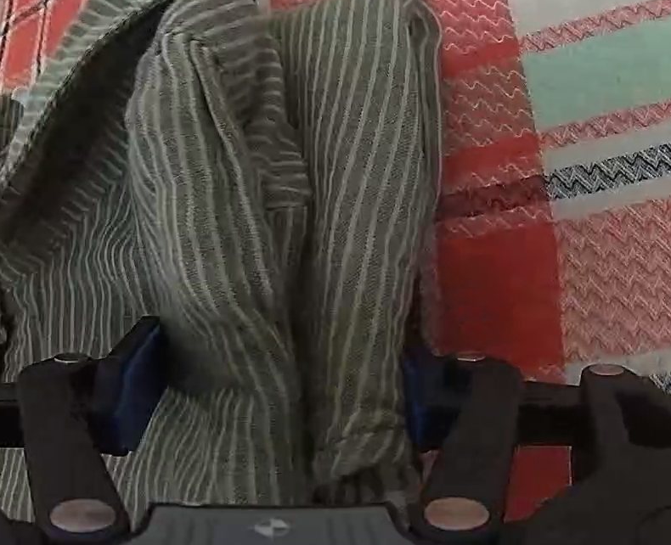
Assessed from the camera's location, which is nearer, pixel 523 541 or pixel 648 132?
pixel 523 541

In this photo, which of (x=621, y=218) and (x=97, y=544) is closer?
(x=97, y=544)

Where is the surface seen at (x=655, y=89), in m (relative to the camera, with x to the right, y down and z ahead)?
(0.075, -0.039, 0.130)

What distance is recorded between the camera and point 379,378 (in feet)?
0.407

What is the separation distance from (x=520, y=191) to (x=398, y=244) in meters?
0.041

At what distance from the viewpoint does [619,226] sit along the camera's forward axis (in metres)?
0.134

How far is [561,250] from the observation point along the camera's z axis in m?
0.141

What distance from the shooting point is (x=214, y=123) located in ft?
0.371

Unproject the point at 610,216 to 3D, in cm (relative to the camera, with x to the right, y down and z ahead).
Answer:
(6.3, -1.1, 13.5)

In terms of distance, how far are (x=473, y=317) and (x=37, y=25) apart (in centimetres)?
27.9

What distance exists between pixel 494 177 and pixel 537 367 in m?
0.047

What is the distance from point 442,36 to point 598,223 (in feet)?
0.218

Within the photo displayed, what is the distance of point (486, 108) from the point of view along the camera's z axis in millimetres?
154

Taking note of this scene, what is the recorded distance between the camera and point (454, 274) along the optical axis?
15.7 centimetres

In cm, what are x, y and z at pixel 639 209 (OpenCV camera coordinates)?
(6.9, -1.2, 13.1)

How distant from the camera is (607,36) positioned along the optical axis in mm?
137

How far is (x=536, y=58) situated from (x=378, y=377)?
87 millimetres

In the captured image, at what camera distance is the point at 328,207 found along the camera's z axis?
0.413 feet

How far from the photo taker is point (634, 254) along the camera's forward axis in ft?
0.432
